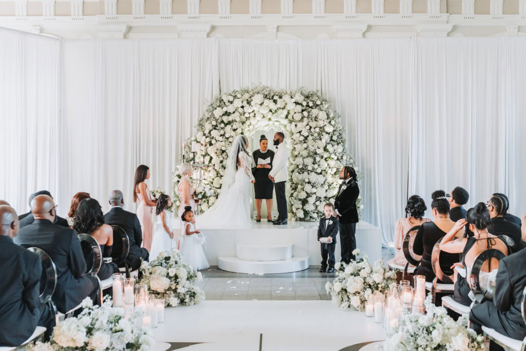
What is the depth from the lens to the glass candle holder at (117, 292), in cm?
448.0
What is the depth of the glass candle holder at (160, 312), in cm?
516.0
